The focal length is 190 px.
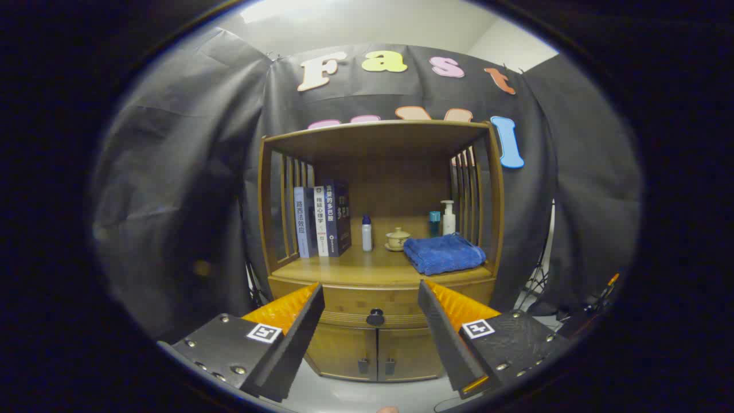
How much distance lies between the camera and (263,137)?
38.0 cm

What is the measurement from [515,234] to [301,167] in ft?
3.15

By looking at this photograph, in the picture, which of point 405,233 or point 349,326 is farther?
point 405,233

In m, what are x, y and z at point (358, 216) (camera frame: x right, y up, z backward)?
(-0.050, -0.011, -0.724)

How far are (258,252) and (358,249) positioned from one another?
45.0 cm

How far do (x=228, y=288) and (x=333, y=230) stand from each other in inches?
21.79

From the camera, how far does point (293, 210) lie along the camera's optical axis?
0.55 m

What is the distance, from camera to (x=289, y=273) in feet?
1.37

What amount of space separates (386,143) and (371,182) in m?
0.24

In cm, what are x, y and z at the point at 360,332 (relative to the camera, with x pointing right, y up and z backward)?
(-2.6, -33.2, -37.3)

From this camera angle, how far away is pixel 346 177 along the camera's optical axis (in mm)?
721

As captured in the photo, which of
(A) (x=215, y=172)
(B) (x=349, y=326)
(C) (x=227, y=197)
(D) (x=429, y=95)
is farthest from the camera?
(D) (x=429, y=95)

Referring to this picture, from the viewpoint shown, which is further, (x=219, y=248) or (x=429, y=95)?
(x=429, y=95)

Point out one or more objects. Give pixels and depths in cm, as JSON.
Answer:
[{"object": "dark round knob", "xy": [375, 317], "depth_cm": 33.7}, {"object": "folded blue towel", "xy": [443, 253], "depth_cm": 39.4}, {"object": "countertop", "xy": [367, 267], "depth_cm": 47.1}, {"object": "small lidded teacup", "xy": [397, 238], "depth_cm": 58.8}, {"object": "top shelf", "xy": [378, 135], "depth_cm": 42.1}, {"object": "teal bottle", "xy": [434, 222], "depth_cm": 60.8}]

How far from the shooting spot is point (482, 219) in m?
0.42

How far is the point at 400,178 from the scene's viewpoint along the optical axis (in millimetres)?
696

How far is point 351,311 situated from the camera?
1.213 feet

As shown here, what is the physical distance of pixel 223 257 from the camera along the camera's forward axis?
0.56 m
